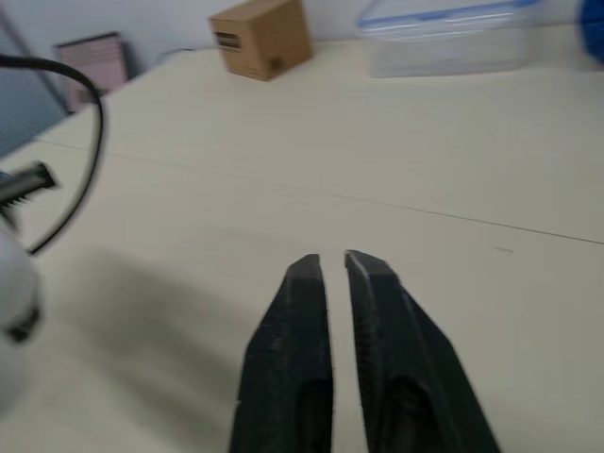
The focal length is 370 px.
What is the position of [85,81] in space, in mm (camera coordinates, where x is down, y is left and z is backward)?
(-86, 129, -218)

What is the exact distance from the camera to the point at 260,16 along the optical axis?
58.0 cm

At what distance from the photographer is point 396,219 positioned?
30.6 centimetres

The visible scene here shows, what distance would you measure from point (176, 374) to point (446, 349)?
8.85 inches

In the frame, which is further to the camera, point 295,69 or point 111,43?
point 111,43

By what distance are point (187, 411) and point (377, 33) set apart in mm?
482

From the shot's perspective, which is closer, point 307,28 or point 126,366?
point 126,366

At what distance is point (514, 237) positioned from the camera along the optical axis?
0.265 meters

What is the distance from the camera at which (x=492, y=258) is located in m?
0.256

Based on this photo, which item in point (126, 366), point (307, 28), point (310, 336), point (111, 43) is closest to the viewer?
point (310, 336)

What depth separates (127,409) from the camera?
0.235 metres

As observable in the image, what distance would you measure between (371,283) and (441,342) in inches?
0.69

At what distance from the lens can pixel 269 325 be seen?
0.069 m

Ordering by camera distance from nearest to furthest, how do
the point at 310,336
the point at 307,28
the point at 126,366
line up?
the point at 310,336, the point at 126,366, the point at 307,28

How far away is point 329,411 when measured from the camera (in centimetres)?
6.1

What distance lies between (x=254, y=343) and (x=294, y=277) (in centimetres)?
1.7

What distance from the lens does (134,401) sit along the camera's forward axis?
9.36 inches

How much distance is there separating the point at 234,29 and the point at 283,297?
662 mm

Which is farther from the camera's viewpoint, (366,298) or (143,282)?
(143,282)

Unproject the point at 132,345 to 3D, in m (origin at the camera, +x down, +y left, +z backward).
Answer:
(0.088, 0.126, -0.272)

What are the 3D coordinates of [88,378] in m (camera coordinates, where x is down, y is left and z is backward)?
(0.107, 0.151, -0.259)

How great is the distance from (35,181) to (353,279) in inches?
6.83

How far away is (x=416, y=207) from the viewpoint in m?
0.312
